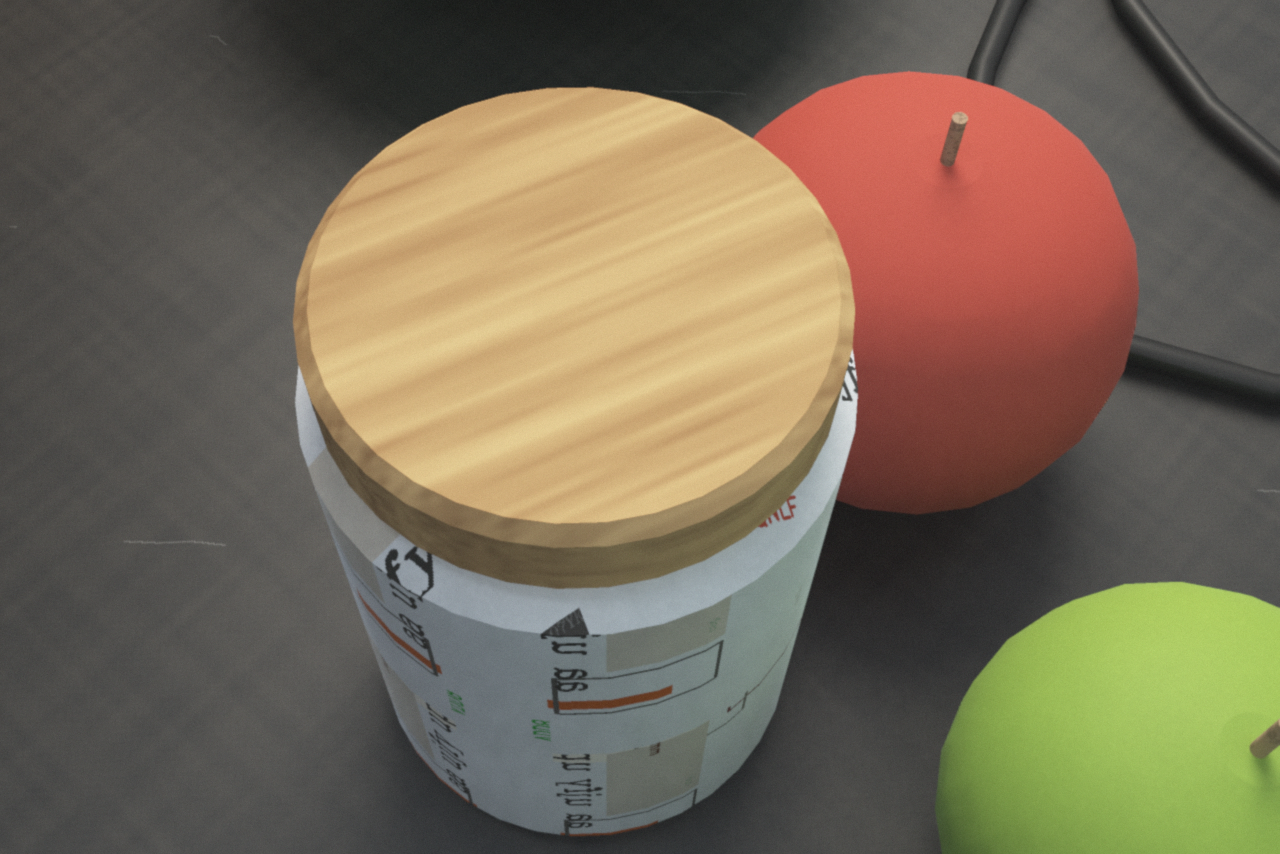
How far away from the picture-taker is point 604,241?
182 mm

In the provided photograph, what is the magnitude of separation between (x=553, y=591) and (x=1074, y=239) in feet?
0.382

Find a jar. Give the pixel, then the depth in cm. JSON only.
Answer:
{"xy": [578, 442], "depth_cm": 16.8}

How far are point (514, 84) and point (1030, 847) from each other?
8.55 inches

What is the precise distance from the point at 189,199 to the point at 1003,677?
208 mm

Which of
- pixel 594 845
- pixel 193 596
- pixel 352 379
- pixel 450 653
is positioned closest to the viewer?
pixel 352 379

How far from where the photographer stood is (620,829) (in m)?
0.253

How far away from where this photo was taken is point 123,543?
28.7cm

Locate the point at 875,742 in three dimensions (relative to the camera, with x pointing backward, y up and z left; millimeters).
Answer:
(-270, -58, -43)

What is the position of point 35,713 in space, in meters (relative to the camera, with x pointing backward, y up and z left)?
(-0.270, -0.052, 0.110)

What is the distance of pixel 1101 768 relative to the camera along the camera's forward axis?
204 mm

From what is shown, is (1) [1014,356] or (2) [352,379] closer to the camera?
(2) [352,379]

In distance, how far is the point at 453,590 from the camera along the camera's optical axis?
0.178 m

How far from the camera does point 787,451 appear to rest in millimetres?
169

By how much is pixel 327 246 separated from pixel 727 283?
0.049m

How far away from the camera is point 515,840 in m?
0.260

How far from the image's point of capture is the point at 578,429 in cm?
16.9

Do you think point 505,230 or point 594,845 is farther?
point 594,845
